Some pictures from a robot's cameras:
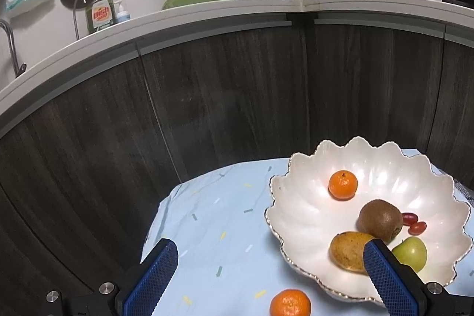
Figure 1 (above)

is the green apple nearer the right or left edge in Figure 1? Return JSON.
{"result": "right"}
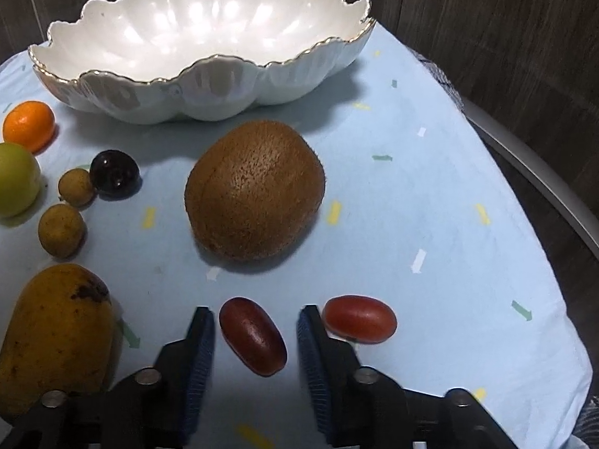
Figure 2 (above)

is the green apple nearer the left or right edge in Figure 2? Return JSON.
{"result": "left"}
